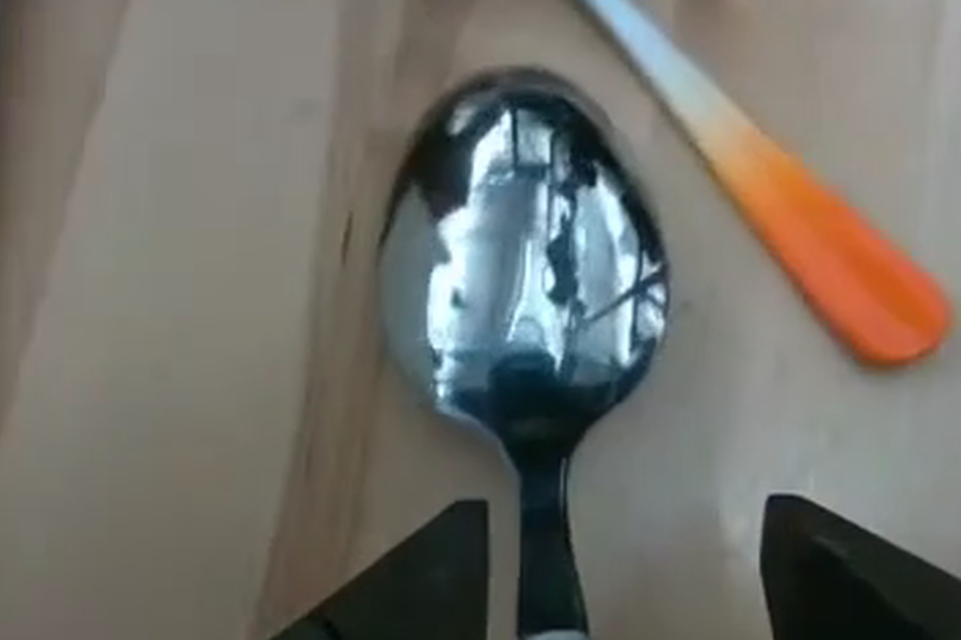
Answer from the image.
lateral and vertical TCP move to the spoon at column 521, row 257 ... 1 cm to the left, 3 cm up
camera-to-spoon at column 521, row 257 distance ... 11 cm
